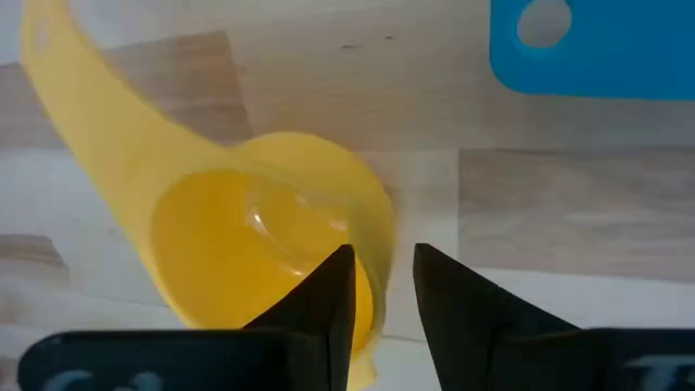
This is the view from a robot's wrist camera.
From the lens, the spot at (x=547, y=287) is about 12.5 cm away.
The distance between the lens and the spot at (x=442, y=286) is 8.0 cm.
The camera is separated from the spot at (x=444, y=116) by 10.8 cm.
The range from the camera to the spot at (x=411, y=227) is 13.0 cm.
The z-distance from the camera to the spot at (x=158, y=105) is 13.7 cm.
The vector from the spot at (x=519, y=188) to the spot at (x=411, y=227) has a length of 3.9 cm.
